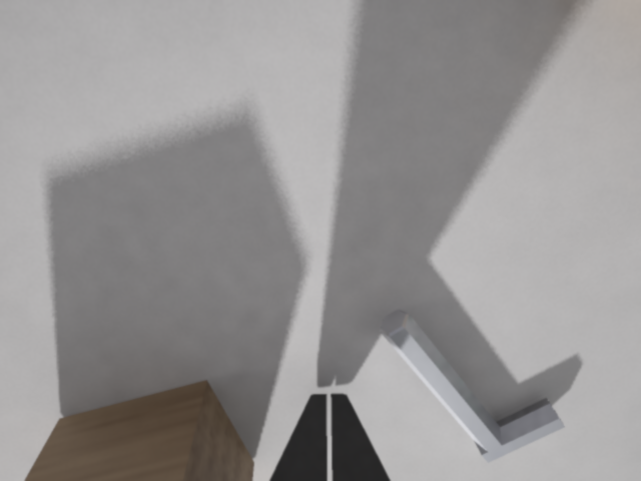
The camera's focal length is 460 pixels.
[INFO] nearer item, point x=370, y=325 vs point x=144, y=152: point x=144, y=152
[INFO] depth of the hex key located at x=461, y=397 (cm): 12.4
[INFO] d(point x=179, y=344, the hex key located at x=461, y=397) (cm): 7.7
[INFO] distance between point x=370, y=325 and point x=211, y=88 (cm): 7.0
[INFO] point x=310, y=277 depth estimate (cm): 11.3
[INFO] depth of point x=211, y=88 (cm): 9.2
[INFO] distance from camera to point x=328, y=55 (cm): 9.0
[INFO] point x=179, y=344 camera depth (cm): 12.2
